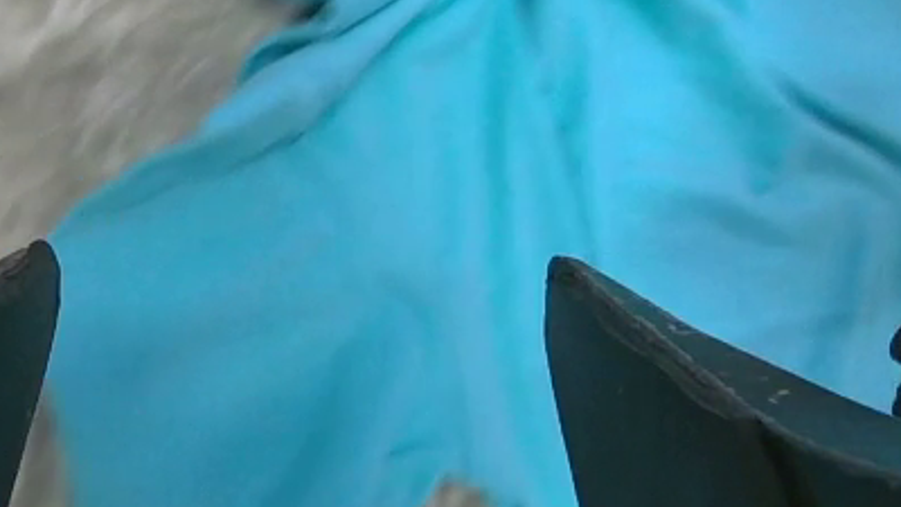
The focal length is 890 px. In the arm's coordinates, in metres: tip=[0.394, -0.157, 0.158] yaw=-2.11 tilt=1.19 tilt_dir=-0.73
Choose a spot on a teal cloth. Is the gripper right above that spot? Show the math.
Teal cloth: pixel (573, 48)
Going straight down, the gripper lands at: (119, 329)
Offset right in the image ≈ 0.166 m
Offset up in the image ≈ 0.117 m
Image right, in the arm's axes = (cos(yaw), sin(yaw)) = (cos(-2.11), sin(-2.11)) = (-0.513, -0.858)
Image up, in the arm's axes = (-sin(yaw), cos(yaw)) = (0.858, -0.513)
Move = offset right × image right + offset up × image up = 0.166 × (-0.513, -0.858) + 0.117 × (0.858, -0.513) = (0.015, -0.202) m
Goal = tip + move = (0.394, -0.157) + (0.015, -0.202) = (0.409, -0.359) m
Distance to move = √(0.015² + (-0.202)²) = 0.203 m
Lined up (within 0.02 m)? 0.203 ≥ 0.02, so no
